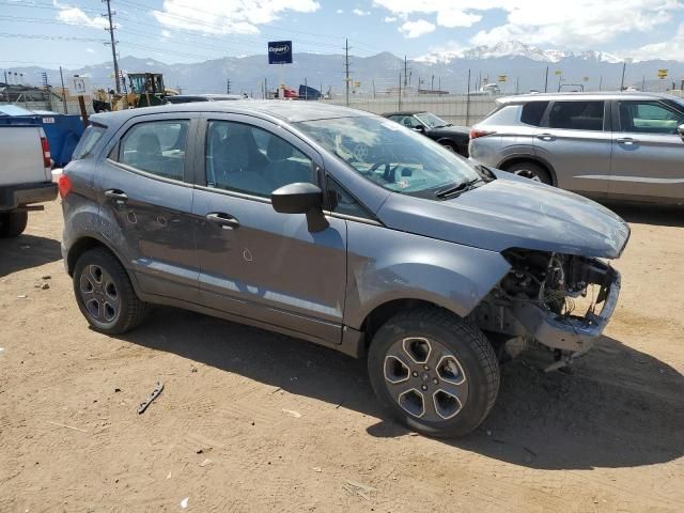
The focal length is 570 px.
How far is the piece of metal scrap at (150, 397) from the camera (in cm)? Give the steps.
Edge pixels: (163, 383), (138, 414)
Actual size ≈ 25.1 cm
Apparent size = √((163 - 138)² + (414 - 383)²) = 40 px
Distance = focal length × actual size / apparent size = 570 × 25.1 / 40 = 357.7 cm
